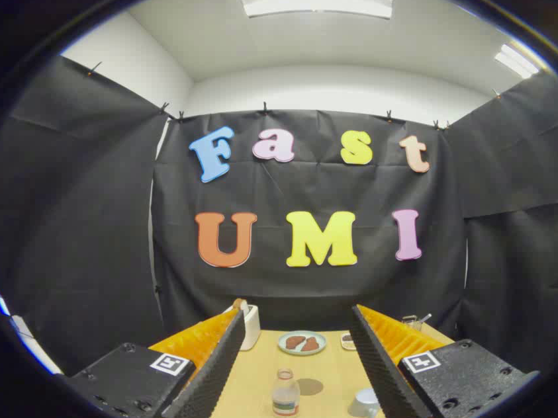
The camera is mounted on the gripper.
[INFO] the spot at pixel (379,324) depth: 104 mm
[INFO] real distance the spot at pixel (268,134) to the spot at pixel (388,135): 734 mm
[INFO] nearer to lens (the spot at pixel (192,116) / the spot at pixel (230,215)): the spot at pixel (230,215)
[INFO] the spot at pixel (388,135) z distance from camera: 1155 mm
[INFO] depth of the spot at pixel (268,134): 1179 mm
